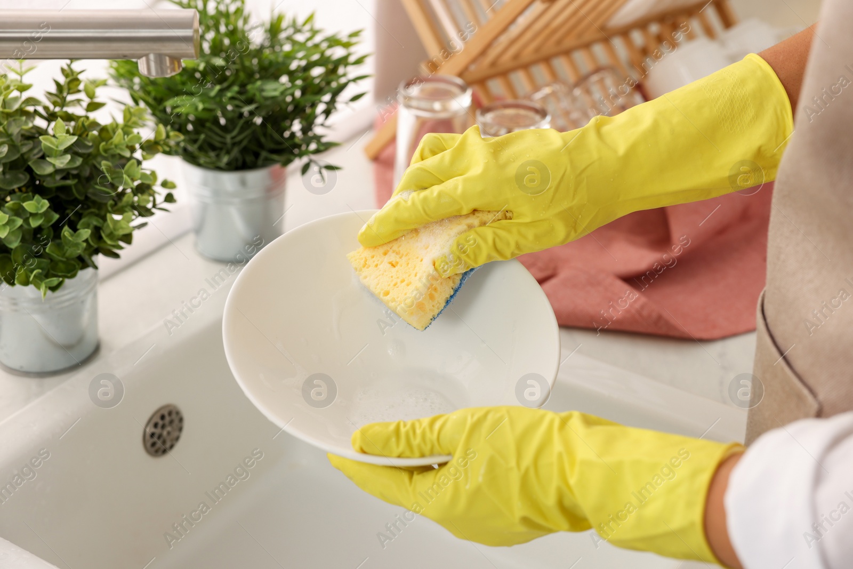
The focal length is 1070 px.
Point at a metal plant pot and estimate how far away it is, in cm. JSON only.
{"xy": [235, 210], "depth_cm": 79.8}
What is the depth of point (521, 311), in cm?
64.0
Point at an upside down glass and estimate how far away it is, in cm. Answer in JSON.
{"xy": [429, 113], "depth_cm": 86.1}
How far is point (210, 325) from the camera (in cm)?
75.8
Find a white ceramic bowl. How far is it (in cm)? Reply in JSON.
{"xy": [371, 347], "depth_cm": 67.8}
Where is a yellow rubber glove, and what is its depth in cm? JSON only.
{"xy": [594, 166], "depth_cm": 65.4}
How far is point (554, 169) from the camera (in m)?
0.65
